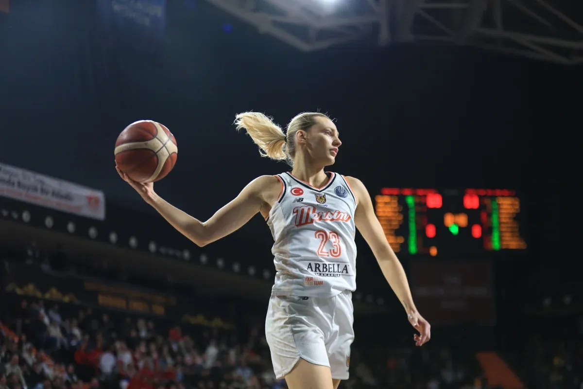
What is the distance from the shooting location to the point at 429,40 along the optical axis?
18297 mm

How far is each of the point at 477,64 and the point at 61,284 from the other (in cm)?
1237

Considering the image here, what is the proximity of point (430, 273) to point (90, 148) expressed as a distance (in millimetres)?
8616

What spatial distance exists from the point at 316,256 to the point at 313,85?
52.4 ft

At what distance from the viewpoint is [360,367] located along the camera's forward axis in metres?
18.7

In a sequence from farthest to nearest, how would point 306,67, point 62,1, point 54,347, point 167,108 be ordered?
point 306,67
point 167,108
point 62,1
point 54,347

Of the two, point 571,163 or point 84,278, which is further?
point 571,163

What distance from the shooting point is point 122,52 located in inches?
574

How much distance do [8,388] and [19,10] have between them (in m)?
6.51

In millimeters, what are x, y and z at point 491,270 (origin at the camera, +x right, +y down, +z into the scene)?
(4847, 1843, 17344)

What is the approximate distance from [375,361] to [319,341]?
1709cm

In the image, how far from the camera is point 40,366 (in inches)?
412

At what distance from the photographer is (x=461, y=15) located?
1698cm

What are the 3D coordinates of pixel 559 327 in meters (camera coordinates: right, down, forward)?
(9.34, 4.62, 24.89)

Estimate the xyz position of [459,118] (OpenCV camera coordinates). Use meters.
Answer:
(4.64, -2.10, 19.77)

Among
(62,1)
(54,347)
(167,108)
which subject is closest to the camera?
(54,347)

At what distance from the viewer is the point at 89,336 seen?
489 inches

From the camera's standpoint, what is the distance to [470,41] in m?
17.7

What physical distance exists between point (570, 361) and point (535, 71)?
7846 mm

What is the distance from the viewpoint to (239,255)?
17.9 metres

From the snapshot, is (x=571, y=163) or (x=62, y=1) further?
(x=571, y=163)

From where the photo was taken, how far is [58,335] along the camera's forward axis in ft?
38.1
